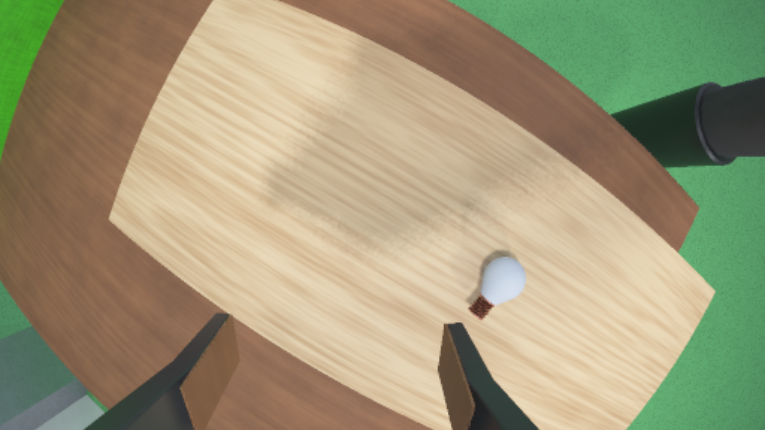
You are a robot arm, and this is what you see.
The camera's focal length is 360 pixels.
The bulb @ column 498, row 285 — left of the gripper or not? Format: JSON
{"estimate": false}
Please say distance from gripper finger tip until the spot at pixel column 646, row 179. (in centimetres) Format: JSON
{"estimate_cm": 33.1}
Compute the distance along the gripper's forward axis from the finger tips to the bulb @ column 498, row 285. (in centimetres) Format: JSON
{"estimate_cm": 14.6}
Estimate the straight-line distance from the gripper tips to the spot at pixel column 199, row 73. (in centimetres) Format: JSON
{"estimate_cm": 30.8}
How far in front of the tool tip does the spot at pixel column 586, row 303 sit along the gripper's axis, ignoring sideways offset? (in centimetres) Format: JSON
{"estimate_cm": 16.6}
